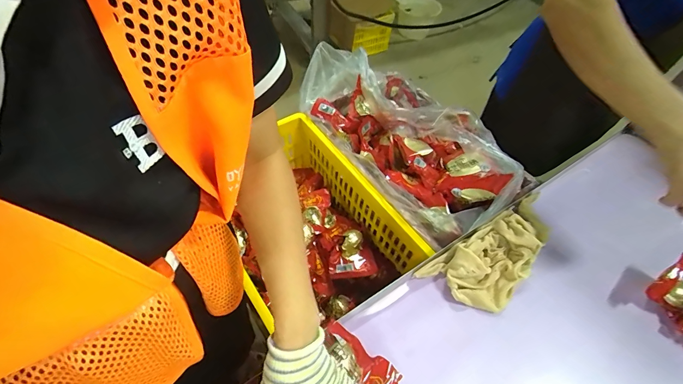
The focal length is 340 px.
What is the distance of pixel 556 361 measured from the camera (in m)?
0.521

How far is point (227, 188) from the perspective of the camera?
0.944 feet

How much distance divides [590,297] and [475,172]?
29.0cm

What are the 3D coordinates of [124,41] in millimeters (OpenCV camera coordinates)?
(-112, -78, 174)

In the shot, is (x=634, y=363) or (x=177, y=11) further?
(x=634, y=363)

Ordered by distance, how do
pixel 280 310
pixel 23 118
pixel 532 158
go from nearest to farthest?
pixel 23 118
pixel 280 310
pixel 532 158

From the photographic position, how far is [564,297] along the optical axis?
21.80 inches

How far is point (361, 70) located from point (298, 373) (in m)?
0.622

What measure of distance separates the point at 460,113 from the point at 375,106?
187 mm

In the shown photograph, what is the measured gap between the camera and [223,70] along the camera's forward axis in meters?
0.218

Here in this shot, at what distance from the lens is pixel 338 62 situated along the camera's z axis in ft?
2.536

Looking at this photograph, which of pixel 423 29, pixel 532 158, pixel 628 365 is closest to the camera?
pixel 628 365

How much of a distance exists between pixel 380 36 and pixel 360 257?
5.708ft

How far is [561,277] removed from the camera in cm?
56.5

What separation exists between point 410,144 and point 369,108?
133 mm

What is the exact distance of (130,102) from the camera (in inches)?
7.28

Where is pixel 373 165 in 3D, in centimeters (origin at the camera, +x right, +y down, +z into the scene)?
(6.4, -5.5, 67.9)

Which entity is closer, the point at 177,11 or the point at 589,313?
the point at 177,11

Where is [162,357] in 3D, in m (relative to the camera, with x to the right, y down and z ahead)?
(-0.186, 0.172, 0.349)

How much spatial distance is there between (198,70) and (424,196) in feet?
1.703

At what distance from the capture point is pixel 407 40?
2.318 metres

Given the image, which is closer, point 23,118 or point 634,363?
point 23,118

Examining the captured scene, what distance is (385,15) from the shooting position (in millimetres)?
1946
